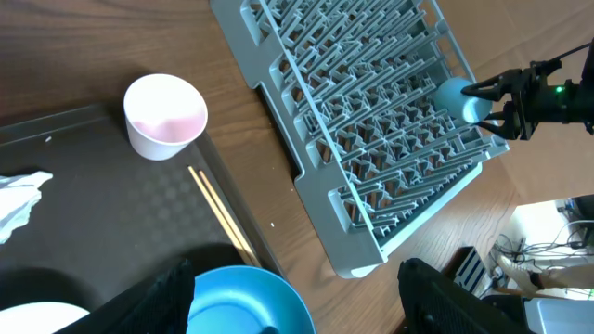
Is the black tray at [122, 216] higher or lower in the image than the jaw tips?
higher
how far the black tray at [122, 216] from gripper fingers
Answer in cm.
29.5
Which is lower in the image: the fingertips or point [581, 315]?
point [581, 315]
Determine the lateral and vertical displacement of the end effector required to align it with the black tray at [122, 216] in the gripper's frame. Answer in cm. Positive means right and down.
[-18.9, 11.7]
